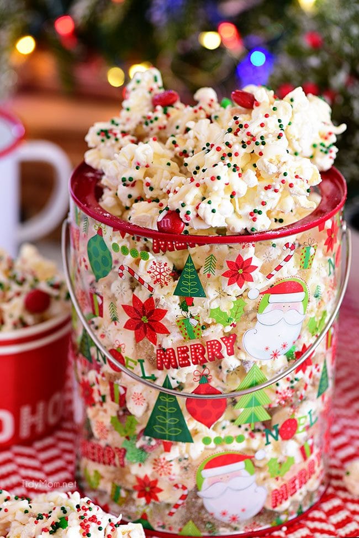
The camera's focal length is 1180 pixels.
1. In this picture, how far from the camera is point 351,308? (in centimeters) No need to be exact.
89
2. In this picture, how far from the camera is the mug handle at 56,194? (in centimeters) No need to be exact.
97
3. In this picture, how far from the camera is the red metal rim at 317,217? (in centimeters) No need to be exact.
62
